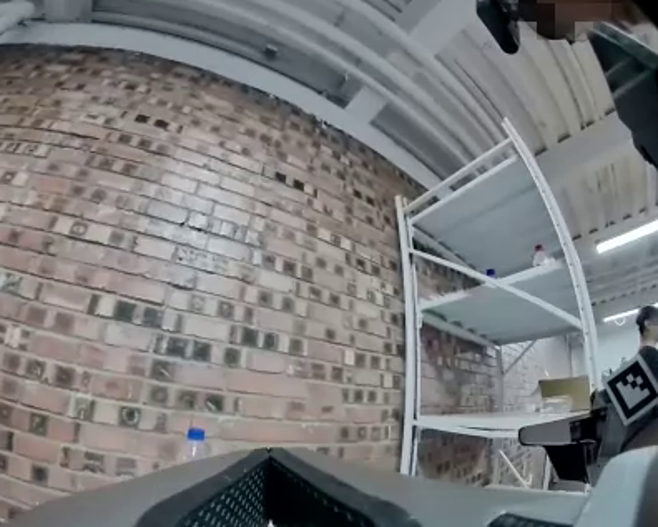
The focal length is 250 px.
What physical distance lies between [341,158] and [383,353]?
0.901m

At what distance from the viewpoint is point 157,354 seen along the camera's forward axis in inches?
18.49

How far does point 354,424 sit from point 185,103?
132.6cm

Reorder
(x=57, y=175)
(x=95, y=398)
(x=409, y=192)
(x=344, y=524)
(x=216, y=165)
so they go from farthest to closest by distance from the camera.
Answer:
(x=409, y=192) → (x=216, y=165) → (x=57, y=175) → (x=95, y=398) → (x=344, y=524)

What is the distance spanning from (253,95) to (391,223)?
88.0cm

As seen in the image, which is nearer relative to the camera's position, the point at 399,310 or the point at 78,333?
the point at 78,333

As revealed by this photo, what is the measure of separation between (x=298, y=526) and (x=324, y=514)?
0.068 feet

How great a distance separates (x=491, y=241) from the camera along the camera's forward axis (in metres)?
1.308

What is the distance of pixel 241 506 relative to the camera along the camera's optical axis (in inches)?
2.24

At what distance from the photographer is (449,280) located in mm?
1417

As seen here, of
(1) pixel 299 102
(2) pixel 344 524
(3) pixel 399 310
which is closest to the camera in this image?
(2) pixel 344 524

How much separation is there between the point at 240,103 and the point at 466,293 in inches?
46.05

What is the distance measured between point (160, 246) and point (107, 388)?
0.385 m

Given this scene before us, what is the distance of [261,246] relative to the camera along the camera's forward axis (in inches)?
30.14

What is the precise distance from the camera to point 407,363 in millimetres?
889

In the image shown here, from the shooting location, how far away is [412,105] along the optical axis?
1.407 m

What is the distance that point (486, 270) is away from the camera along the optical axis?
1.571m

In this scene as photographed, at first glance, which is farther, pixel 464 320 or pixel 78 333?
pixel 464 320

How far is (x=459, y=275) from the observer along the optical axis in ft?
4.993

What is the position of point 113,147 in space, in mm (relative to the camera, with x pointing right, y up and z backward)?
(-645, 410, -606)

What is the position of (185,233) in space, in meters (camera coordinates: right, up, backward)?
(-0.394, 0.097, -0.637)

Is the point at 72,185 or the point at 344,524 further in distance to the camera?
the point at 72,185

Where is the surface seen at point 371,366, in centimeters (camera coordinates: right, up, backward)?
(15.7, -35.1, -83.5)
